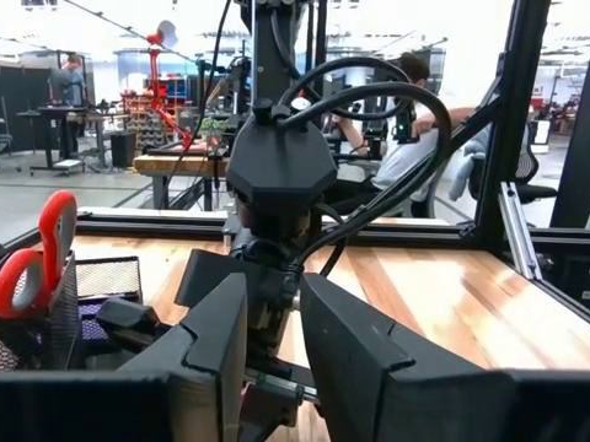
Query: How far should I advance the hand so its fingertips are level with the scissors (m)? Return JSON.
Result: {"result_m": 0.112}
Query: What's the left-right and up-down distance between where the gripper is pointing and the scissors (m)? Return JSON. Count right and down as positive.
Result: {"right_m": -0.143, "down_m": 0.068}
